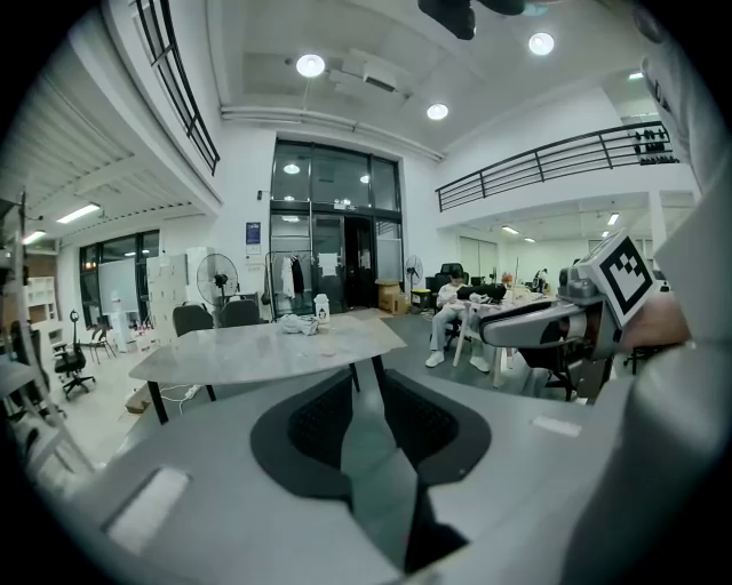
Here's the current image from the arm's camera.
1. Next: the surface at (398, 264) or the surface at (248, 281), which is closer to the camera?
(A) the surface at (248, 281)
(B) the surface at (398, 264)
(A)
2. distance camera the surface at (276, 190)
(A) 698 cm
(B) 336 cm
(B)
3. What's the depth to the surface at (479, 171)?
(A) 235 cm
(B) 350 cm
(B)
4. Guess how far the surface at (375, 143) is from the lens.
(A) 396 cm
(B) 600 cm
(A)
5. Tell me how far into the scene the surface at (323, 166) sits, measured from the camera.
(A) 380 cm
(B) 624 cm
(A)
6. Let me know the depth of the surface at (445, 377).
(A) 148 cm
(B) 219 cm
(A)
